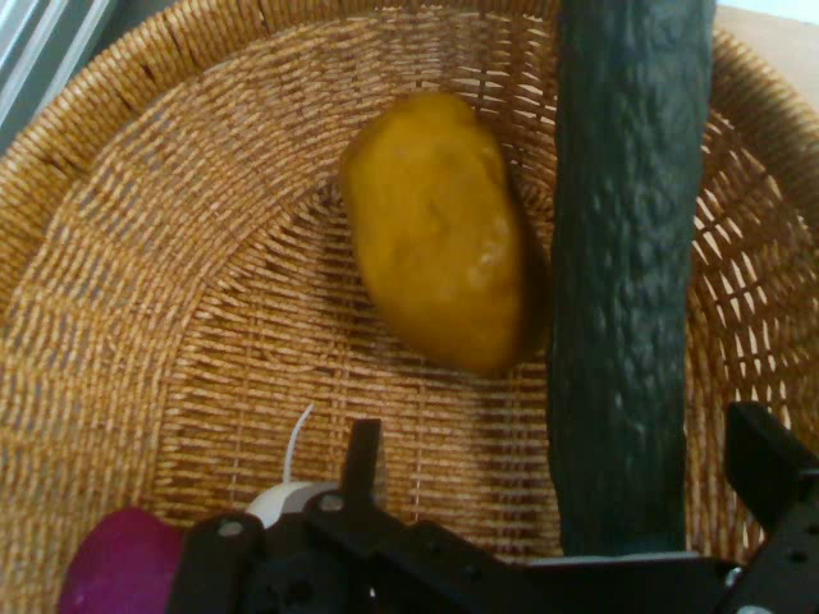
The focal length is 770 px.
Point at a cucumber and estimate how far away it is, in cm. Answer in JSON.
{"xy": [635, 56], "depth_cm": 18.4}
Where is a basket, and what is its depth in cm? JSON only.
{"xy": [186, 303], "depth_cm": 27.5}
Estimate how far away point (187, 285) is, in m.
0.28
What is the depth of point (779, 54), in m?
0.28
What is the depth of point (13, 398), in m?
0.24
